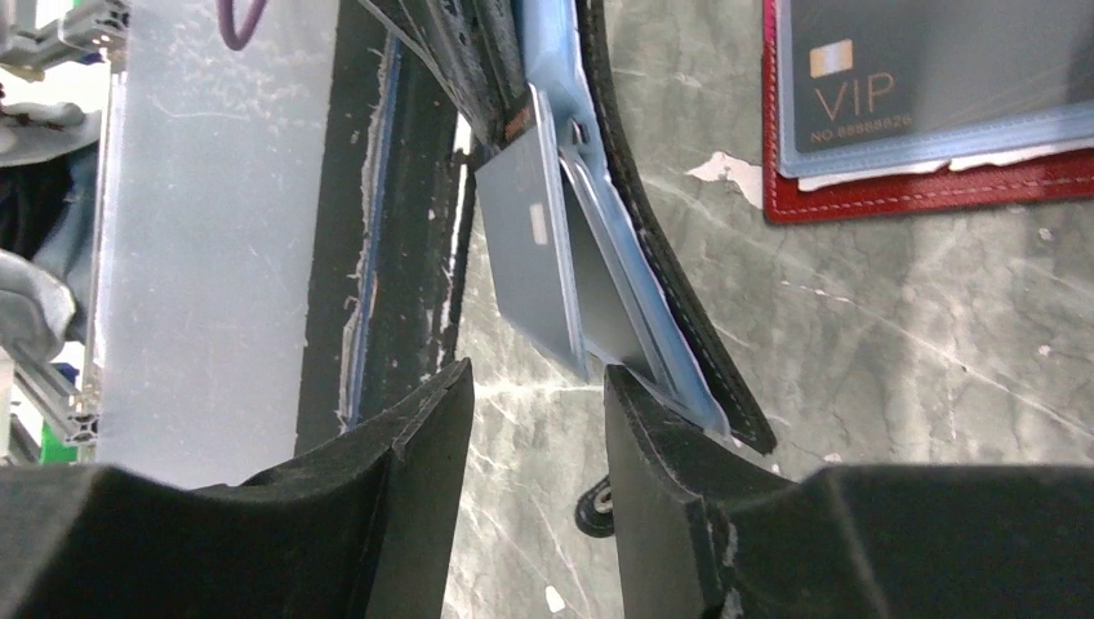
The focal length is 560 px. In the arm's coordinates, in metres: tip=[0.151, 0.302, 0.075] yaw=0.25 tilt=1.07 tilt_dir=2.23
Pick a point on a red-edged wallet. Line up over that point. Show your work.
Red-edged wallet: at (1054, 177)
Where the gripper would land: (650, 368)
Offset right in the image ≈ 0.113 m
Offset up in the image ≈ 0.049 m
Image right, in the arm's axes = (cos(yaw), sin(yaw)) = (cos(0.25), sin(0.25)) = (0.969, 0.247)
Image up, in the arm's axes = (-sin(yaw), cos(yaw)) = (-0.247, 0.969)
Move = offset right × image right + offset up × image up = 0.113 × (0.969, 0.247) + 0.049 × (-0.247, 0.969) = (0.097, 0.075) m
Goal = tip + move = (0.151, 0.302) + (0.097, 0.075) = (0.248, 0.377) m
Distance to move = √(0.097² + 0.075²) = 0.123 m
Lined up to begin with (within 0.02 m)? 0.123 ≥ 0.02, so no
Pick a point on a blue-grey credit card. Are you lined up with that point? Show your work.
Blue-grey credit card: at (924, 80)
Where the gripper would land: (650, 368)
Offset right in the image ≈ 0.088 m
Offset up in the image ≈ 0.078 m
Image right, in the arm's axes = (cos(yaw), sin(yaw)) = (cos(0.25), sin(0.25)) = (0.969, 0.247)
Image up, in the arm's axes = (-sin(yaw), cos(yaw)) = (-0.247, 0.969)
Move = offset right × image right + offset up × image up = 0.088 × (0.969, 0.247) + 0.078 × (-0.247, 0.969) = (0.066, 0.097) m
Goal = tip + move = (0.151, 0.302) + (0.066, 0.097) = (0.217, 0.399) m
Distance to move = √(0.066² + 0.097²) = 0.117 m
Lined up (within 0.02 m)? 0.117 ≥ 0.02, so no
